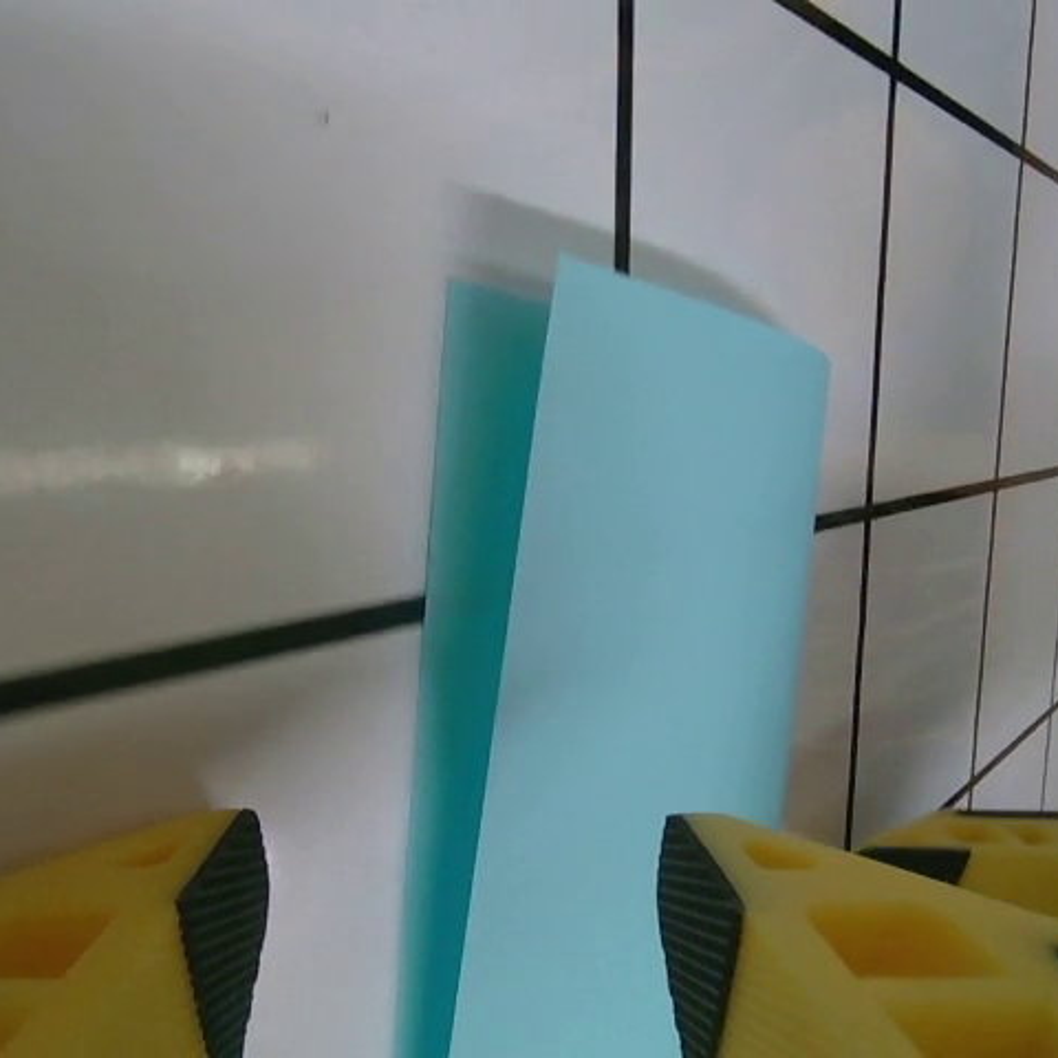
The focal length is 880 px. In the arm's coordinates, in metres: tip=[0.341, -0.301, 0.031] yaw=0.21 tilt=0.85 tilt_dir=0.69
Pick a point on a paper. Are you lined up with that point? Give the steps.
Paper: pixel (631, 662)
Going straight down, the gripper lands at: (350, 799)
Gap right in the image: about 0.053 m
Gap up in the image: about 0.008 m
Image right, in the arm's axes = (cos(yaw), sin(yaw)) = (cos(0.21), sin(0.21)) = (0.978, 0.208)
Image up, in the arm's axes = (-sin(yaw), cos(yaw)) = (-0.208, 0.978)
Move = gap right * image right + gap up * image up = 0.053 * (0.978, 0.208) + 0.008 * (-0.208, 0.978) = (0.050, 0.019) m
Goal = tip + move = (0.341, -0.301) + (0.050, 0.019) = (0.391, -0.282) m
Distance to move = sqrt(0.050^2 + 0.019^2) = 0.053 m
Lined up (within 0.02 m)? 0.053 >= 0.02, so no
